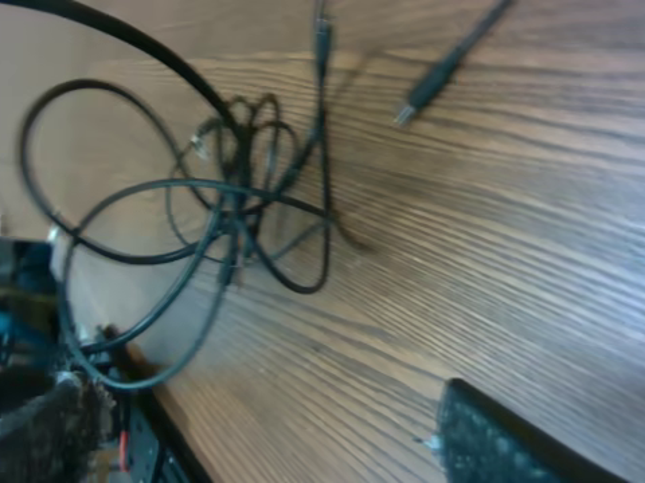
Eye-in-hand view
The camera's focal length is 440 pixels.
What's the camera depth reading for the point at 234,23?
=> about 41.5 centimeters
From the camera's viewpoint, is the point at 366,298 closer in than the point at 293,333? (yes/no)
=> yes
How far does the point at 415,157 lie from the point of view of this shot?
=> about 25.7 centimeters
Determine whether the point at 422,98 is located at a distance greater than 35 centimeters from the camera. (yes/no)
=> no
